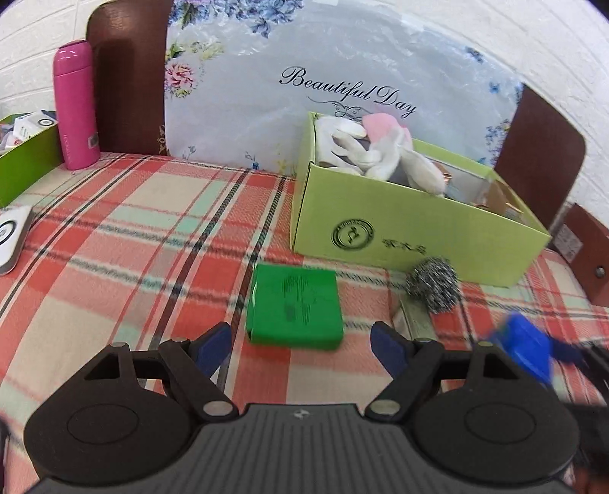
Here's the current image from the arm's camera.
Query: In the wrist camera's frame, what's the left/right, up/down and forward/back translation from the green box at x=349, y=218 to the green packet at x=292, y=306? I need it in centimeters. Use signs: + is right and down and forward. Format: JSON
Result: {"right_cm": -4.4, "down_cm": 6.4, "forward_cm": -3.2}
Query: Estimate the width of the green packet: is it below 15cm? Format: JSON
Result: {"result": true}
